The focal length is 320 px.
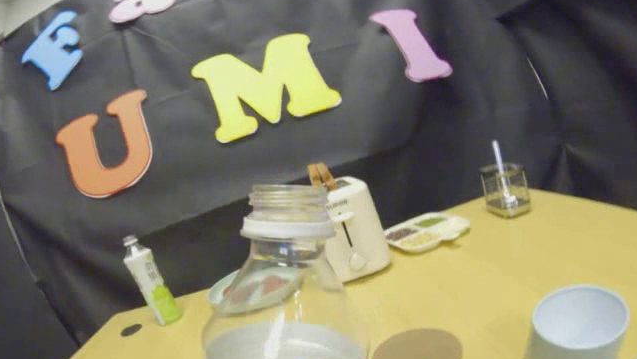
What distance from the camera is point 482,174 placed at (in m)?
0.64

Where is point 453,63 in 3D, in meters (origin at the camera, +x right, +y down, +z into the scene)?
(0.419, -0.434, 0.879)

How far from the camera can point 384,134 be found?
83.4 cm

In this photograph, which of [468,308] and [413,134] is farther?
[413,134]

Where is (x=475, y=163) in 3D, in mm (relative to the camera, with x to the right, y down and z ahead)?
(455, -74, 861)

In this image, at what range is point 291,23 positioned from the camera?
0.86 m

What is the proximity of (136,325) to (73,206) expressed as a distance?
0.46m

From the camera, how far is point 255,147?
81.0 centimetres

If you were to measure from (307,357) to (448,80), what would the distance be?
0.97 m

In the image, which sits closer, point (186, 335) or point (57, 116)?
point (186, 335)

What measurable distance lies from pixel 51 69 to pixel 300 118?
87.9 cm

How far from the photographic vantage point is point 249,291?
105 mm

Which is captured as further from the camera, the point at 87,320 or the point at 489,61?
the point at 489,61

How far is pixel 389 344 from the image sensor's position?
31.4 cm

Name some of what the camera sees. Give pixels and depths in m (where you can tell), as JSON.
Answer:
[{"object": "plate", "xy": [237, 285]}, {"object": "white cup", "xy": [574, 353]}, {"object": "white toaster", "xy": [357, 225], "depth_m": 0.507}, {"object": "straw", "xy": [498, 156], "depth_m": 0.629}, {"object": "wooden table", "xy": [539, 246], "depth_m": 0.430}, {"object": "round brown coaster", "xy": [417, 355], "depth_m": 0.277}]

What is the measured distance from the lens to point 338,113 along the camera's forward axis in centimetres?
83.3

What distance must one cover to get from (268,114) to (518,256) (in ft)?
2.21

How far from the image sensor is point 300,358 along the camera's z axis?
0.288 feet
